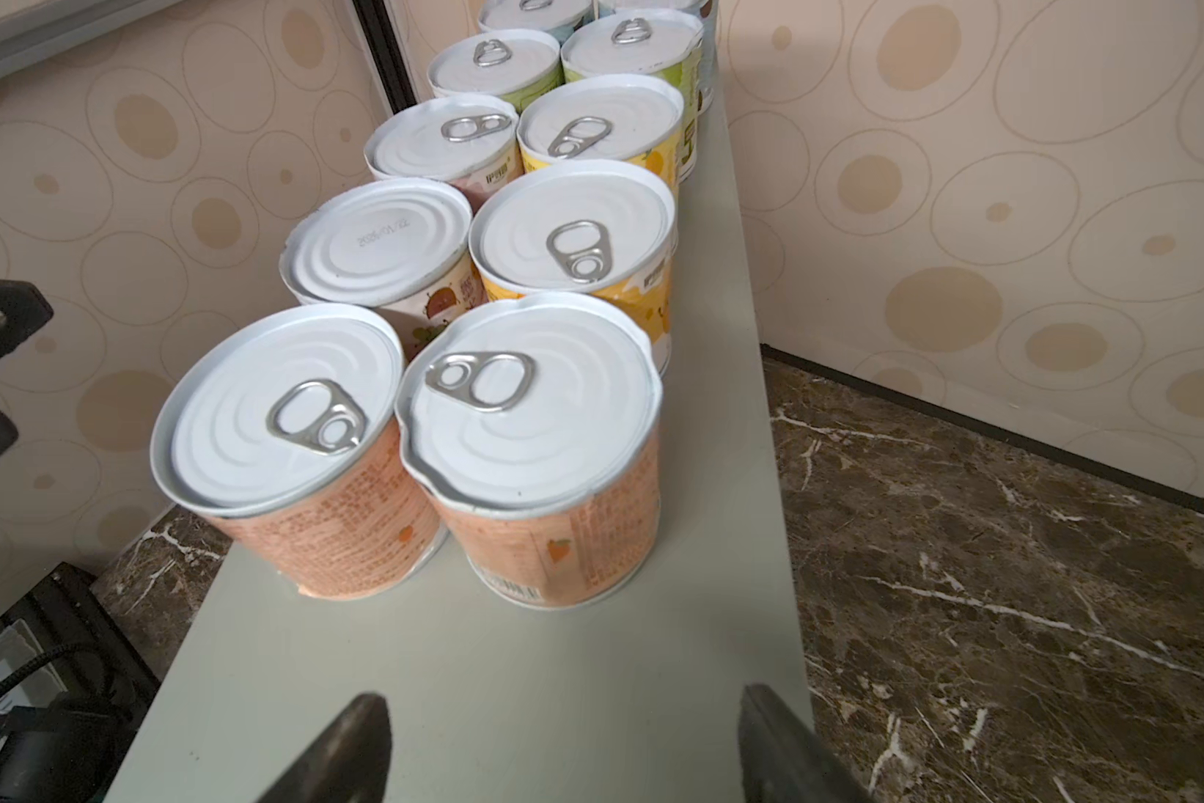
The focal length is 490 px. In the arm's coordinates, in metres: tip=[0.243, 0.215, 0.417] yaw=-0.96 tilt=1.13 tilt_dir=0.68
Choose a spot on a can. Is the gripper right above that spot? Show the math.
Can: pixel (531, 396)
Going straight down, the gripper lands at: (586, 754)
Gap right in the picture ≈ -0.006 m
Gap up in the picture ≈ 0.073 m
Picture right, in the arm's axes = (cos(yaw), sin(yaw)) = (cos(-0.96), sin(-0.96)) = (0.574, -0.819)
Picture up, in the arm's axes = (-sin(yaw), cos(yaw)) = (0.819, 0.574)
Move = gap right · picture right + gap up · picture up = -0.006 · (0.574, -0.819) + 0.073 · (0.819, 0.574) = (0.056, 0.047) m
New position = tip + move = (0.243, 0.215) + (0.056, 0.047) = (0.299, 0.262) m
Distance to move = √(0.056² + 0.047²) = 0.073 m
Lined up (within 0.02 m)? 0.073 ≥ 0.02, so no
